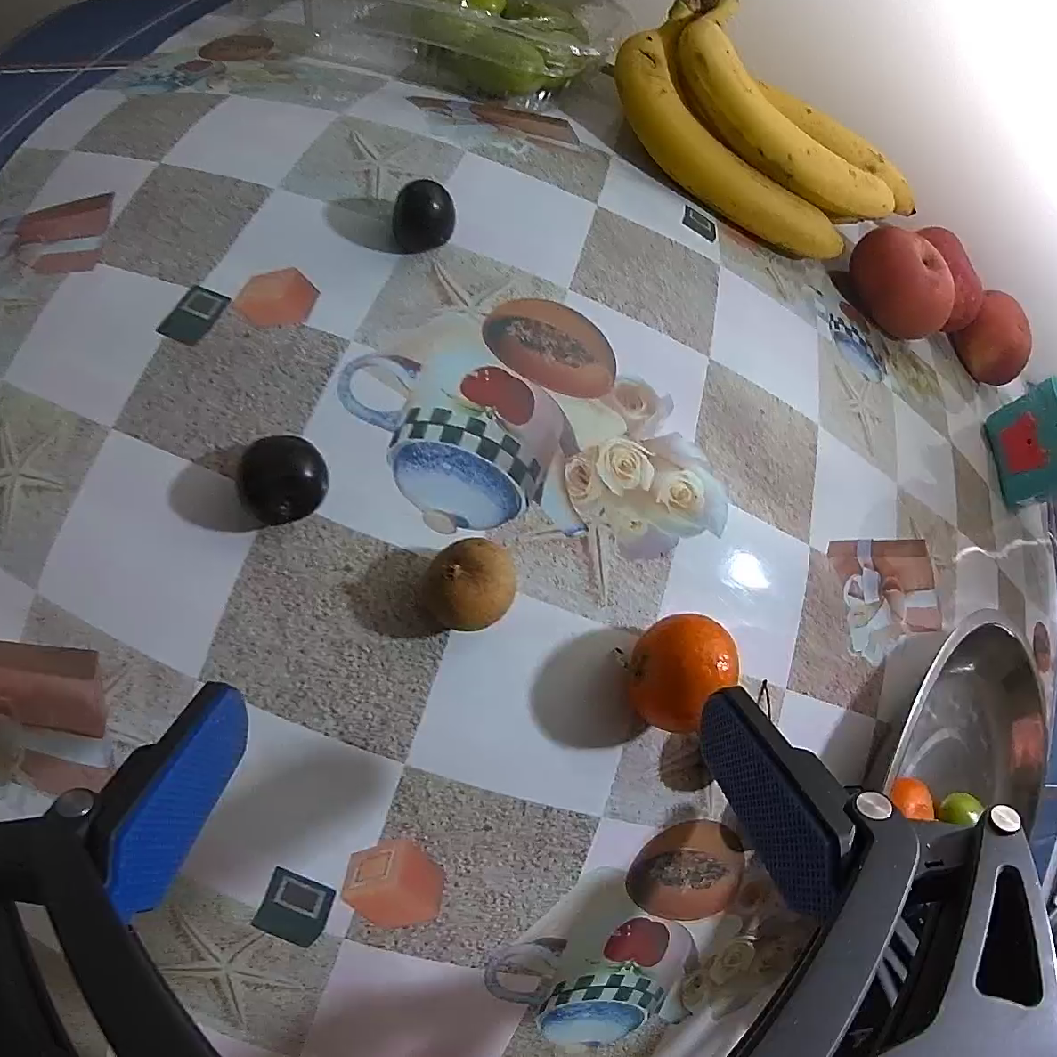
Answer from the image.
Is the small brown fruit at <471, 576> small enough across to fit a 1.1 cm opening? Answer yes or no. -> no
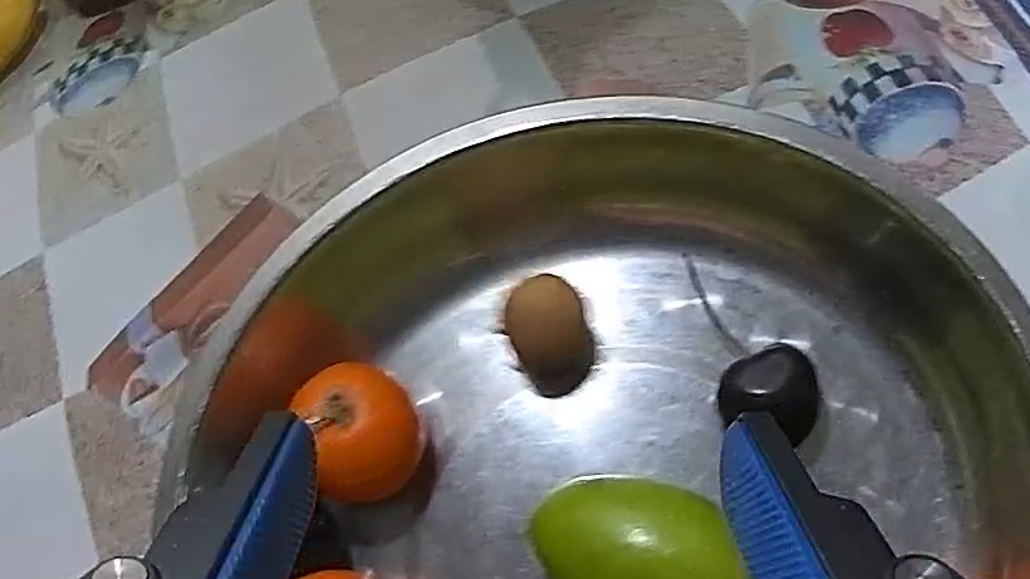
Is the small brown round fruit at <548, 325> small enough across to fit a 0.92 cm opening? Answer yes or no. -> no
